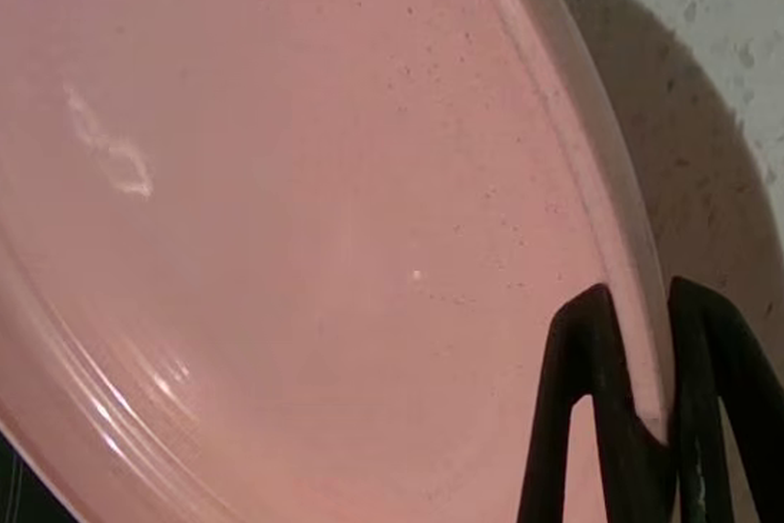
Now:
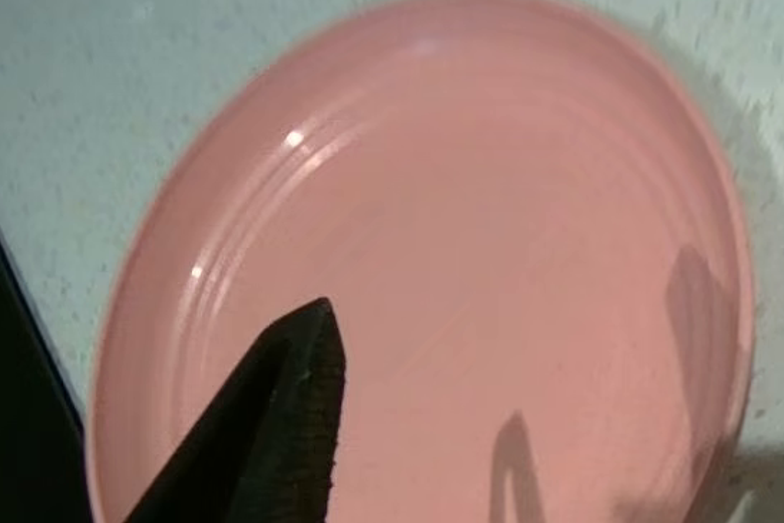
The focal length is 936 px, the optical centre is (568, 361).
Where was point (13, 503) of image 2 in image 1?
hidden
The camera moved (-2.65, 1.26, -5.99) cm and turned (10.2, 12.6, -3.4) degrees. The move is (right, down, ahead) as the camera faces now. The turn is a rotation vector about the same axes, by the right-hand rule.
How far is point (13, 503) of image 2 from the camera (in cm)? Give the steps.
Same point in image 1: hidden, so can't triangulate
Estimated depth ~ 31.7 cm
